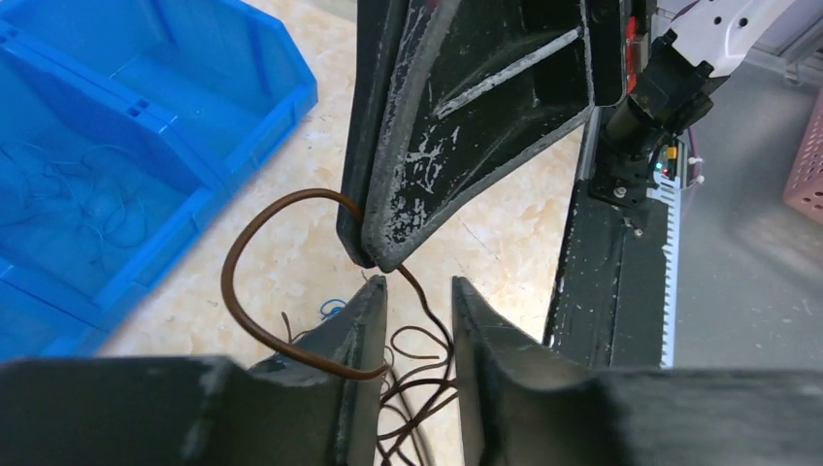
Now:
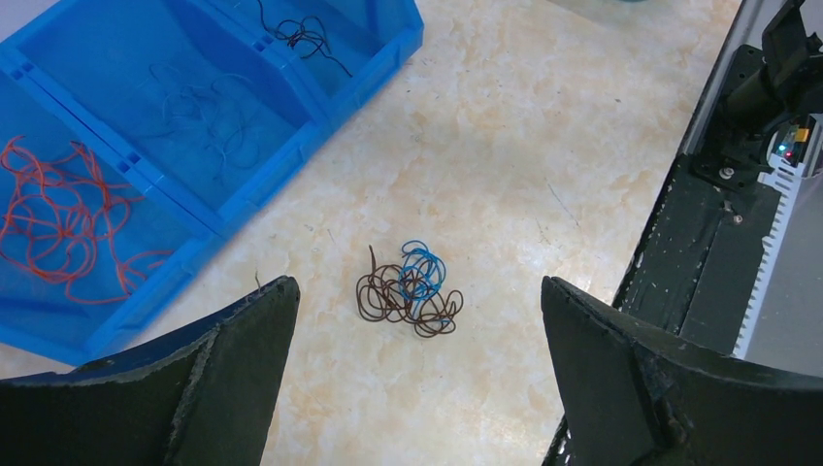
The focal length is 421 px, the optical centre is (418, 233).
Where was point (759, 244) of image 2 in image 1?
[660, 253]
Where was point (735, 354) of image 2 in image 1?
[663, 361]
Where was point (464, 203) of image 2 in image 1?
hidden
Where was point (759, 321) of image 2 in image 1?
[677, 325]
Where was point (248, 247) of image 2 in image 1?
[140, 336]
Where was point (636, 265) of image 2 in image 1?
[559, 290]
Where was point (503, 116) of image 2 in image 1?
hidden
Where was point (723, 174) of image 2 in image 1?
[617, 193]
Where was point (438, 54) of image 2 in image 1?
[336, 110]
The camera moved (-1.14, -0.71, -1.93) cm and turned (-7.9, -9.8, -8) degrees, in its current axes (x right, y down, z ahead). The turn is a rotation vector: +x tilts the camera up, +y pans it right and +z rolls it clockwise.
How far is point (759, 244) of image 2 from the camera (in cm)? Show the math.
Same point in image 1: (660, 253)
Lens distortion: small
With the camera's turn undone = (660, 253) rotated by (7.9, 9.8, 8) degrees = (764, 237)
Disparity in y = 237 - 244 = -7 px, too small to triangulate
Depth ≈ 44.3 cm
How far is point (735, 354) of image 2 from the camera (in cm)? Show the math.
Same point in image 1: (663, 361)
Lens distortion: small
With the camera's turn undone = (663, 361) rotated by (7.9, 9.8, 8) degrees = (739, 351)
Disparity in x = 739 - 735 = 4 px, too small to triangulate
Depth ≈ 41.1 cm
